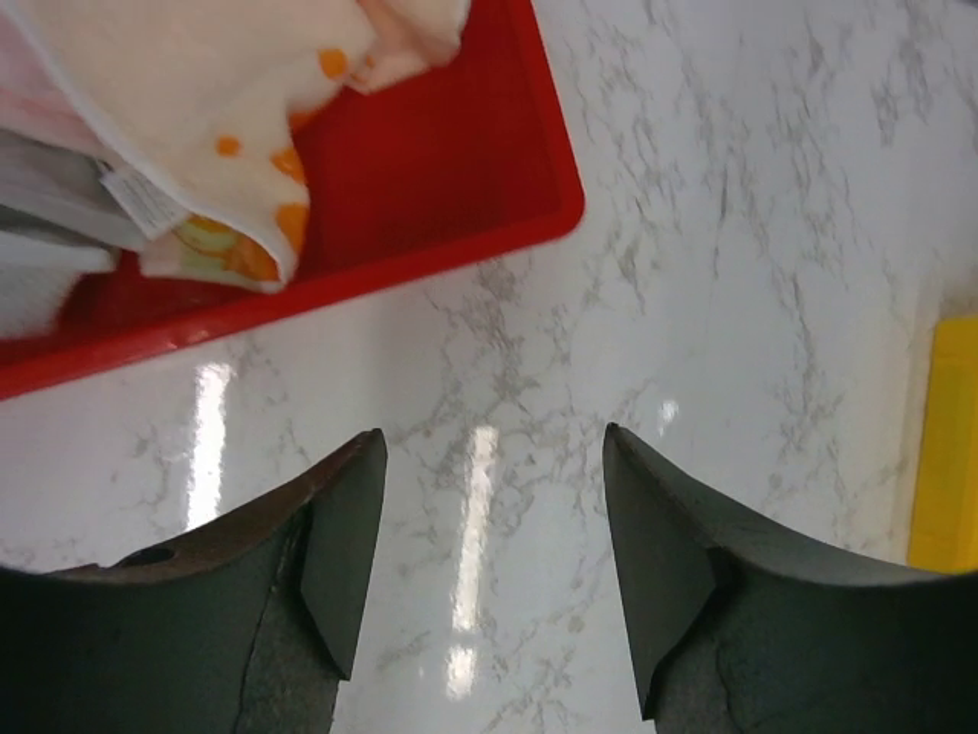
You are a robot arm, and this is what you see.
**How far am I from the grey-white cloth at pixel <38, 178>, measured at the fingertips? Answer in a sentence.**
It's 9.9 in.

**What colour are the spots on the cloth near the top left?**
Orange

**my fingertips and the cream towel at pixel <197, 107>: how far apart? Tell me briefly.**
About 8.8 in straight-line.

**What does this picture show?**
It shows a gripper's two dark fingers over a marble-patterned surface, with a tray of cloths at the upper left and a yellow object at the right edge.

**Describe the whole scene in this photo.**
A tray holding several pieces of cloth sits at the upper left on a shiny, marble-patterned surface. Two dark gripper fingers reach in from the bottom, and part of a yellow object shows at the right edge. Bright streaks of light reflect off the surface.

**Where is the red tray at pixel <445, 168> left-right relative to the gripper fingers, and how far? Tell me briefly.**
Should be 1.2 in left.

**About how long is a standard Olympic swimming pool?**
A standard Olympic swimming pool is 50 metres long.

